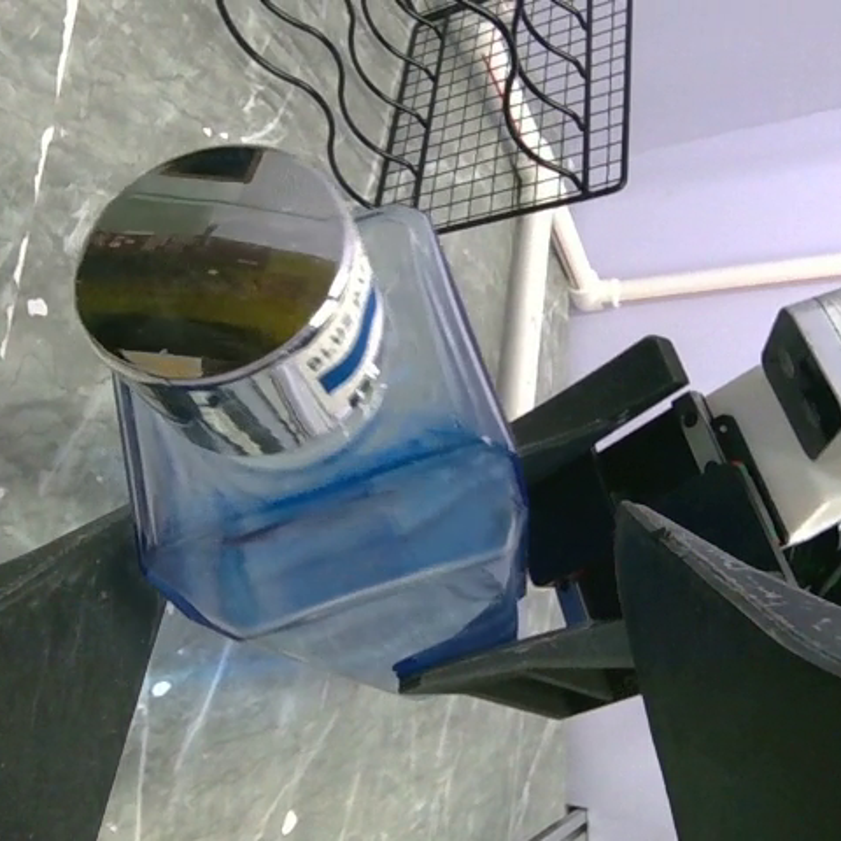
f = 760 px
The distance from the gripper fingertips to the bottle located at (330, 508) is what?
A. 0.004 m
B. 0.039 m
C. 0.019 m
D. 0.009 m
B
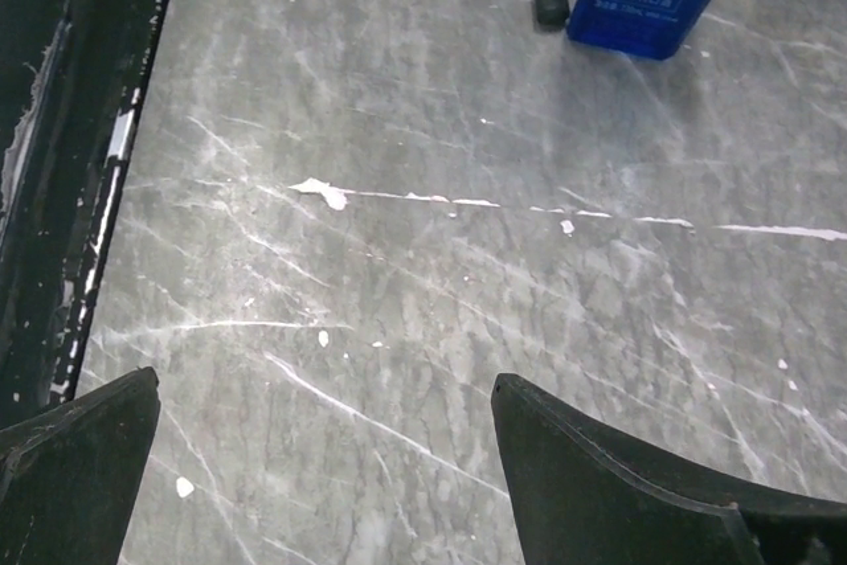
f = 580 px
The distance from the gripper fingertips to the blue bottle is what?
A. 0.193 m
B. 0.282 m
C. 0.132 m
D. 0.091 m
B
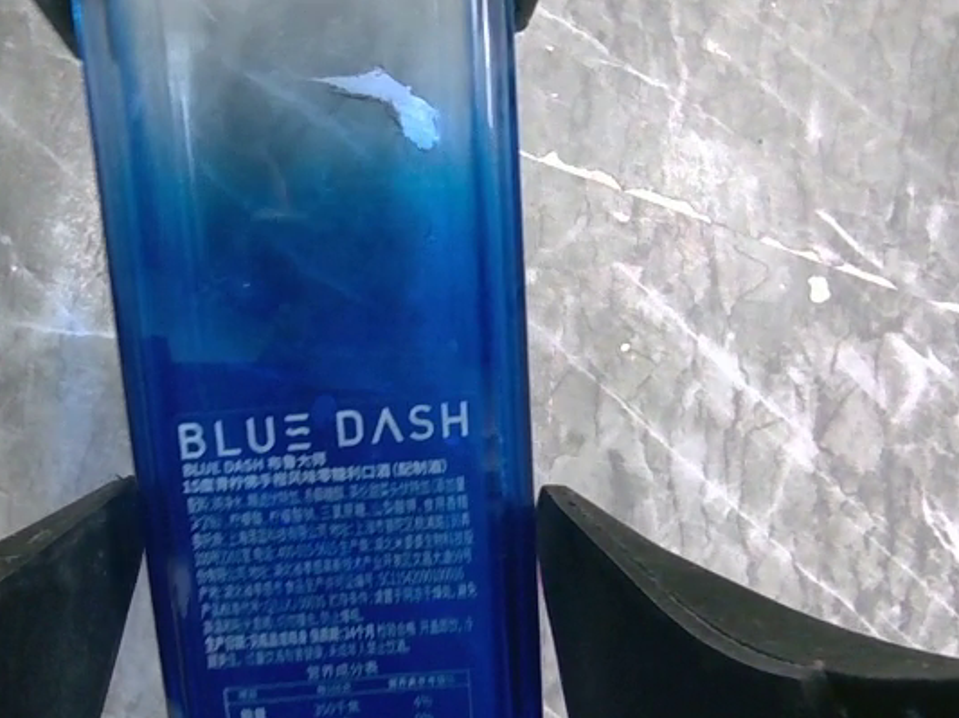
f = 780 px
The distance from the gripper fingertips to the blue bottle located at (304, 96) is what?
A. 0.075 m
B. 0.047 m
A
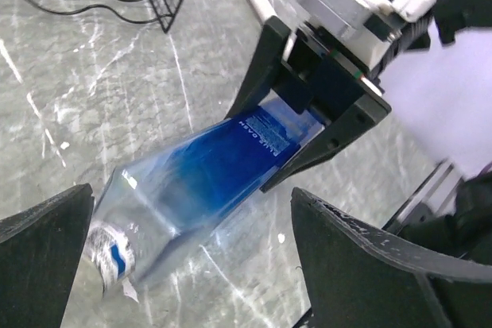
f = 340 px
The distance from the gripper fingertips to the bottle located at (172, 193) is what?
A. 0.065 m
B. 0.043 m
B
